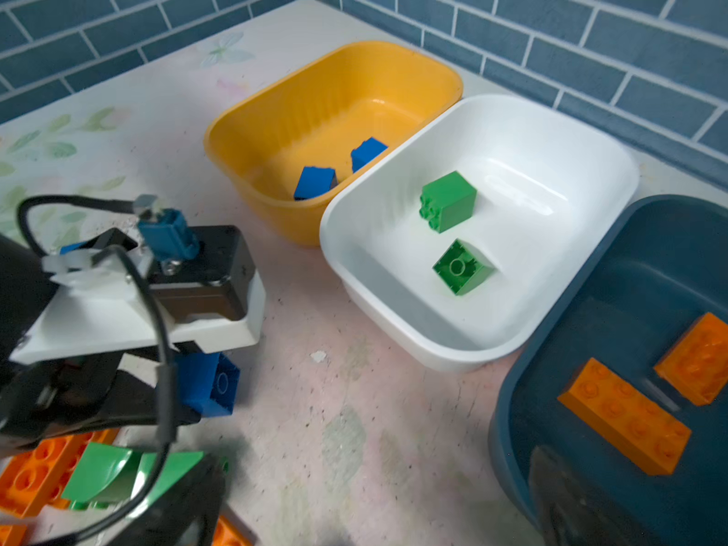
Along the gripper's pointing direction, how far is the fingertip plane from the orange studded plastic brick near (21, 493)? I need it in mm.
approximately 60 millimeters
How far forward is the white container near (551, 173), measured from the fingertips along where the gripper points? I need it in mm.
approximately 257 millimeters
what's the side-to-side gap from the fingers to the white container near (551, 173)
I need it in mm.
right 179 millimeters
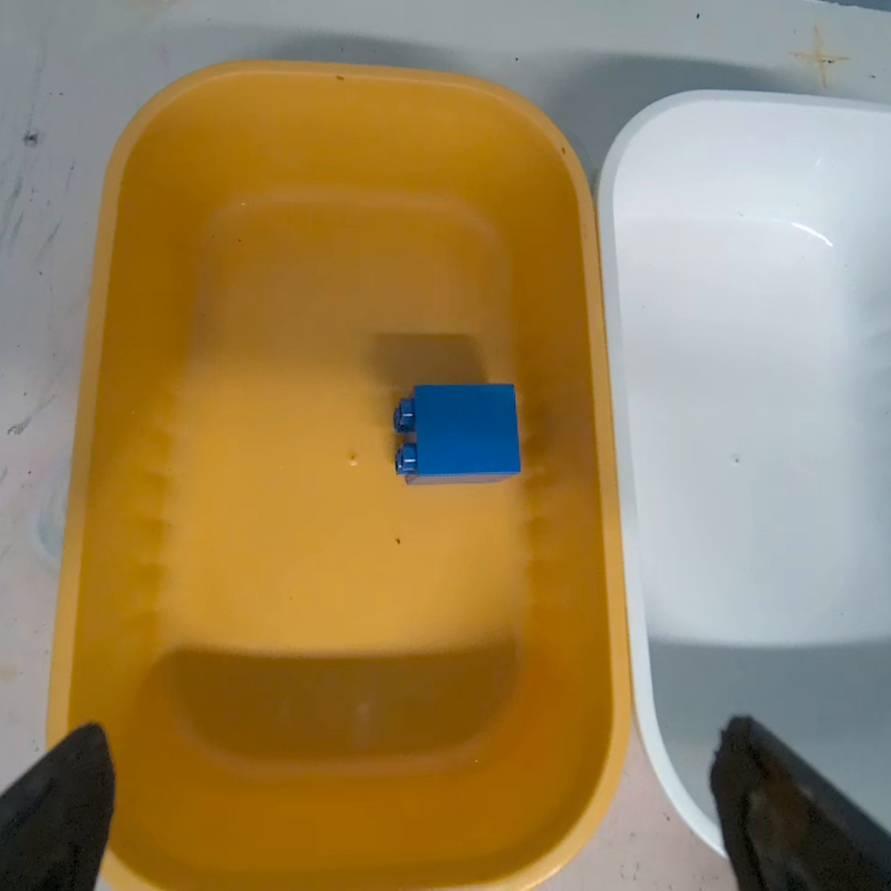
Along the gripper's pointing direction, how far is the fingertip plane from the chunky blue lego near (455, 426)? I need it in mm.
approximately 134 millimeters
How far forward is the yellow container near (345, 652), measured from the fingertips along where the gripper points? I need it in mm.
approximately 107 millimeters
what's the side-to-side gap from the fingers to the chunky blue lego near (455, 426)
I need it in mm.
right 18 millimeters
